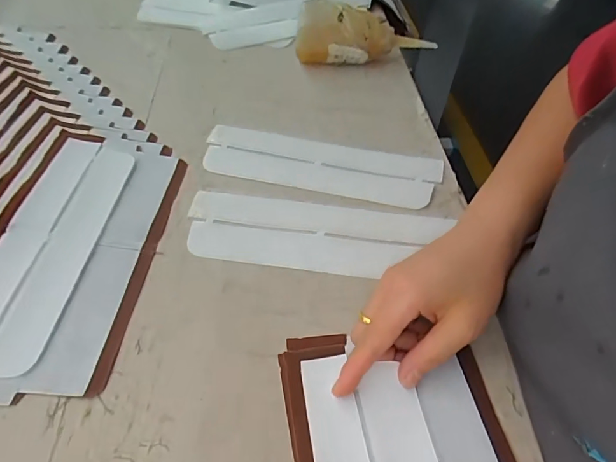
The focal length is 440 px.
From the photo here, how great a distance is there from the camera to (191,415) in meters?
0.275

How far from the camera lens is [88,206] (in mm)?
374

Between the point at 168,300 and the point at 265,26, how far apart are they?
1.363 ft

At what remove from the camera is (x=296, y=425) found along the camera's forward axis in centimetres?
26.9

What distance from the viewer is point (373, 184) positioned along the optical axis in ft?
1.321

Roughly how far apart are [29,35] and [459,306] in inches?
23.94

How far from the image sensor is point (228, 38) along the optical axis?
1.882ft

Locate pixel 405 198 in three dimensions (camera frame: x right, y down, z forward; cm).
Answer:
(8.6, -2.9, 39.0)

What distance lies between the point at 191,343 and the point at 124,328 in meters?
0.051

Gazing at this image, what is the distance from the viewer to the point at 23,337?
29.9 centimetres

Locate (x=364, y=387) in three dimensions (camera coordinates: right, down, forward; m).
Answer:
(0.036, 0.099, 0.277)

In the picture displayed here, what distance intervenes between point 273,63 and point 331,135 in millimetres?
153

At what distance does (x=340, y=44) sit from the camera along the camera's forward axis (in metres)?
0.499

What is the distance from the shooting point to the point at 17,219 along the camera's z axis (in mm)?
355

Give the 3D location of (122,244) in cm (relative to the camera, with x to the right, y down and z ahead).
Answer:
(-15.0, 1.1, 35.5)

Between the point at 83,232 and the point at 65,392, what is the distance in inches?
5.14

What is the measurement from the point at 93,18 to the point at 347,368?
568 millimetres

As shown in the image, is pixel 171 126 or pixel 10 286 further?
pixel 171 126

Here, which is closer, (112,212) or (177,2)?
(112,212)

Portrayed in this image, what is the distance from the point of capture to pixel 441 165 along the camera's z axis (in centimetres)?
41.4

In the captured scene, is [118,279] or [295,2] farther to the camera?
[295,2]

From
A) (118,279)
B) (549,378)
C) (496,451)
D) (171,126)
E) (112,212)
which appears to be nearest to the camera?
(549,378)

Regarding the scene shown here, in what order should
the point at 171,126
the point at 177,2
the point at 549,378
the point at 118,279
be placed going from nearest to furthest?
1. the point at 549,378
2. the point at 118,279
3. the point at 171,126
4. the point at 177,2
